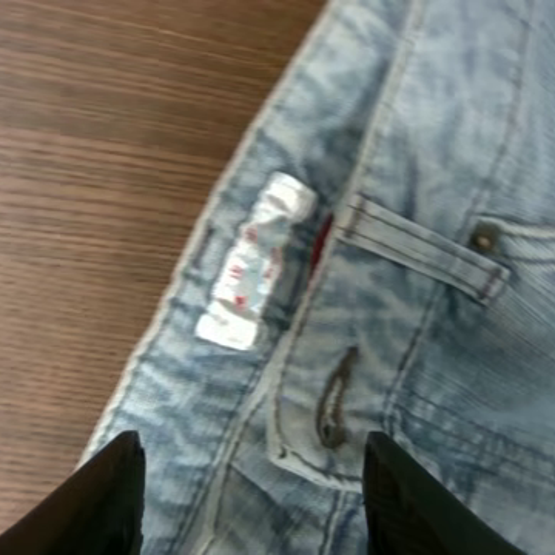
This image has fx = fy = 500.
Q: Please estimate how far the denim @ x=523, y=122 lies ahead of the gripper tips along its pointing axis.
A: Roughly 10.3 cm ahead of the tips.
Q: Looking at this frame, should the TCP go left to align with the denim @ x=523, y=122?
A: no
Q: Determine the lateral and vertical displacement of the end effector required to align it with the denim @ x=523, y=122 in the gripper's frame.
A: It's 9.0 cm to the right and 4.6 cm up.
